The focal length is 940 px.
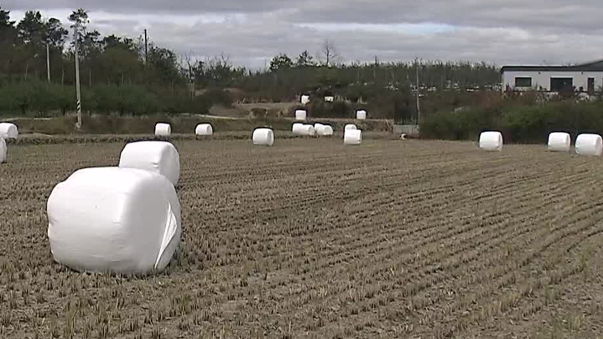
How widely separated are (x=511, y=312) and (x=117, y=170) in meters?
3.89

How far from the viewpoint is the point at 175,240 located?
9560mm

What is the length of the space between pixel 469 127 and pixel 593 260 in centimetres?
4582

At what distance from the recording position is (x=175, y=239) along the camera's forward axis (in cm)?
956

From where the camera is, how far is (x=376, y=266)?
10314 millimetres

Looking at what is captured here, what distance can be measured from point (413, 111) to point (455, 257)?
219 ft

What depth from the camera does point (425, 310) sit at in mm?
8309

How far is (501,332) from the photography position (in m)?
7.69

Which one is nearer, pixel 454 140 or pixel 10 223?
pixel 10 223

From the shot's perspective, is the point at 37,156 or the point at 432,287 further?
the point at 37,156

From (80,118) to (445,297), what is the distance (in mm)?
40778

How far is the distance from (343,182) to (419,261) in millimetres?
10456

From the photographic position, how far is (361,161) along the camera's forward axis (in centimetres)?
2969

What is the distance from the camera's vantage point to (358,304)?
27.2ft

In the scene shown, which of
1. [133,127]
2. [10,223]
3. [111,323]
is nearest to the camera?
[111,323]

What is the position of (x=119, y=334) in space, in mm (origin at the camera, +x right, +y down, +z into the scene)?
(-1338, 1218, 6861)

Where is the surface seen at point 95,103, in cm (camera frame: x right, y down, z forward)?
(-1388, -444, 6275)

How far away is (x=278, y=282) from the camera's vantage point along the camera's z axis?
9.19 m

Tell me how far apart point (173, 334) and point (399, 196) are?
11.7 metres

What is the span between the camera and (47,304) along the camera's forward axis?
771 centimetres

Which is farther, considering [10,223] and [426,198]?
[426,198]

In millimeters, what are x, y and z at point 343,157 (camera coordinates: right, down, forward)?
(1394, -417, 32152)

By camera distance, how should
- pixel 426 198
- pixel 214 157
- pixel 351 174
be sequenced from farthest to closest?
pixel 214 157 → pixel 351 174 → pixel 426 198
